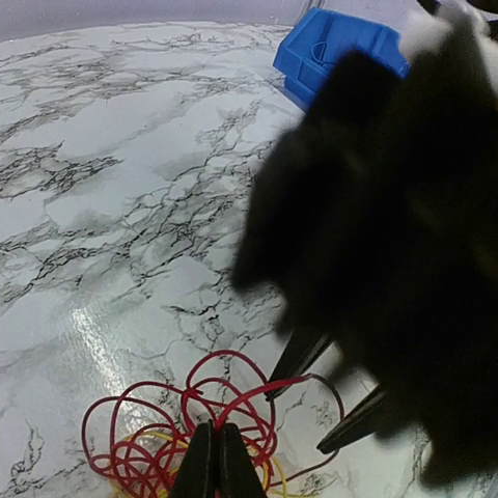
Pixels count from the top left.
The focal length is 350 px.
<question>Right or left: which way to slide the gripper toward the blue bin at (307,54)?</question>
<answer>Right.</answer>
<question>Is the blue bin beyond where the jaws end up after a 0.2 metres advance along their pointing direction? True or false?</question>
<answer>True.</answer>
<question>How much up-down offset separates the blue bin from the TCP's approach line in the tool frame?</question>
<answer>0.161 metres up.</answer>
